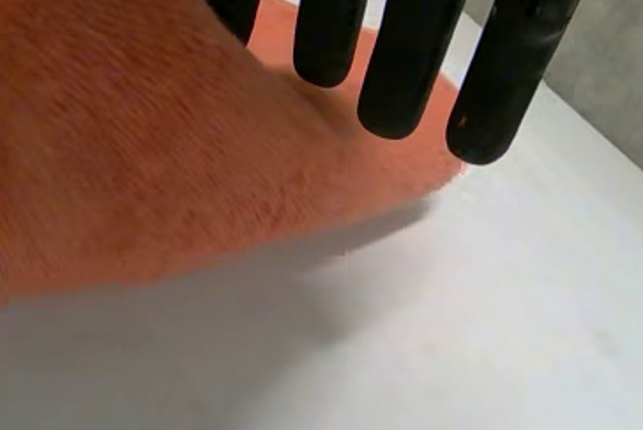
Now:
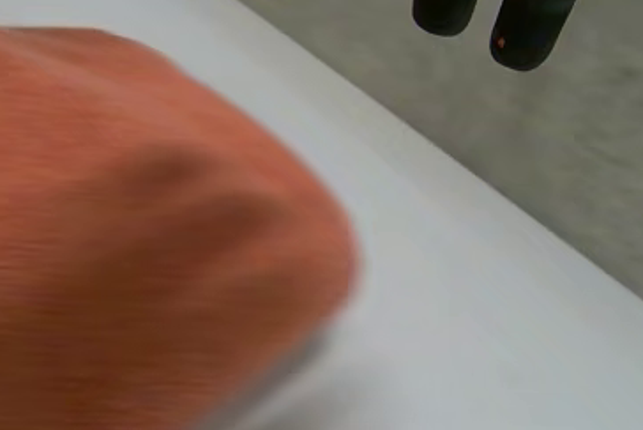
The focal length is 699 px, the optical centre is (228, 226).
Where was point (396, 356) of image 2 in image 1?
[464, 301]
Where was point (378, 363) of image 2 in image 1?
[441, 309]
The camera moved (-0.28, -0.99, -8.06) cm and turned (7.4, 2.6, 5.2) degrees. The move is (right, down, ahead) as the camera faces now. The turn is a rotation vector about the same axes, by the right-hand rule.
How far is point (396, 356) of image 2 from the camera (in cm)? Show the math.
Same point in image 1: (464, 301)
Lens distortion: small
Corrected for the turn = (464, 301) rotated by (-7.4, -2.6, -5.2) degrees = (444, 372)
Shift in x = 444 - 396 = 48 px
Pixels from centre = 444 - 228 = 216 px
Depth = (focal length × move right - pixels from centre × move ahead) / shift = (699 × (-0.28) - 216 × (-8.06)) / 48 = (-195.72 - (-1740.96)) / 48 = 1545.24 / 48 = 32.2 cm
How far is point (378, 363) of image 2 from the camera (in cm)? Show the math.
Same point in image 1: (441, 309)
Lens distortion: small
Corrected for the turn = (441, 309) rotated by (-7.4, -2.6, -5.2) degrees = (422, 382)
Shift in x = 422 - 378 = 44 px
Pixels from centre = 422 - 228 = 194 px
Depth = (focal length × move right - pixels from centre × move ahead) / shift = (699 × (-0.28) - 194 × (-8.06)) / 44 = (-195.72 - (-1563.64)) / 44 = 1367.92 / 44 = 31.1 cm
